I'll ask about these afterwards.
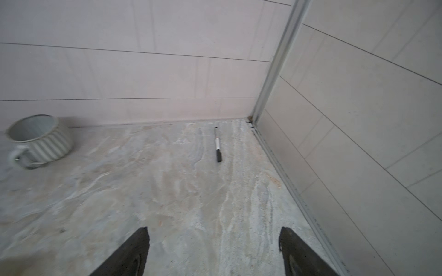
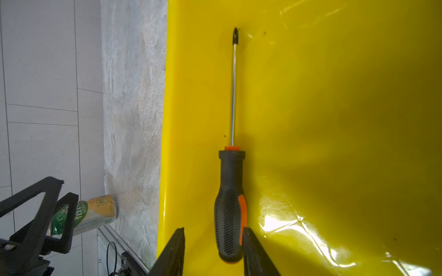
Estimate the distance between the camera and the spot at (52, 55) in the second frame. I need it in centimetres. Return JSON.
{"value_cm": 40.2}
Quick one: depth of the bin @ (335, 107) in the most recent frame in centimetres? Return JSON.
{"value_cm": 10.4}
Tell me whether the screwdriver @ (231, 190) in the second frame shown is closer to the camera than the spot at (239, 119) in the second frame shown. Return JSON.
{"value": true}
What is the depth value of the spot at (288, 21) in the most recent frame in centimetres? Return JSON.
{"value_cm": 11.9}
